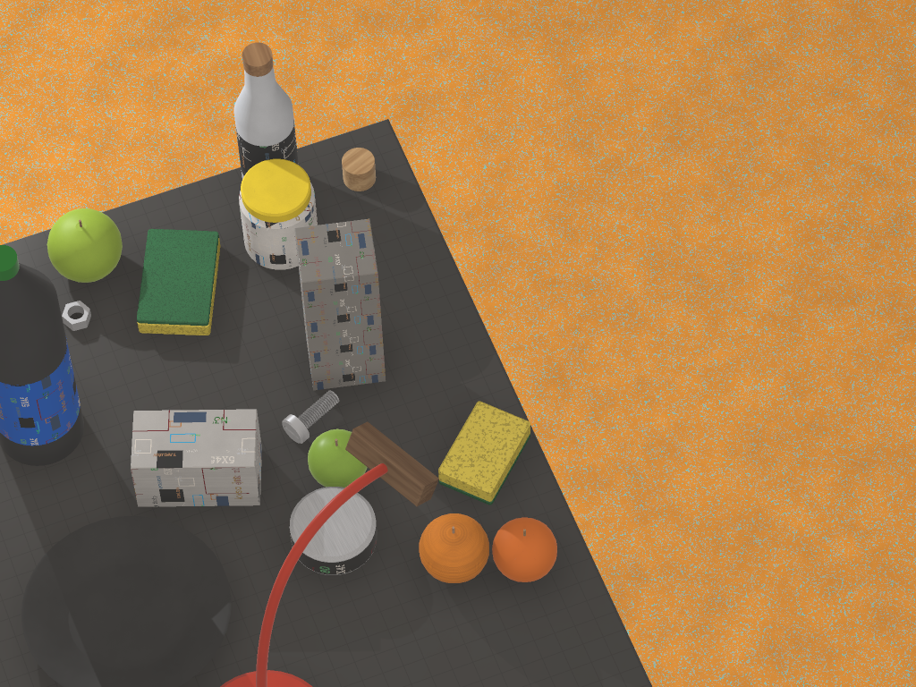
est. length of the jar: 0.12 m
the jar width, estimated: 0.08 m
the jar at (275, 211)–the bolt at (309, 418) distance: 0.21 m
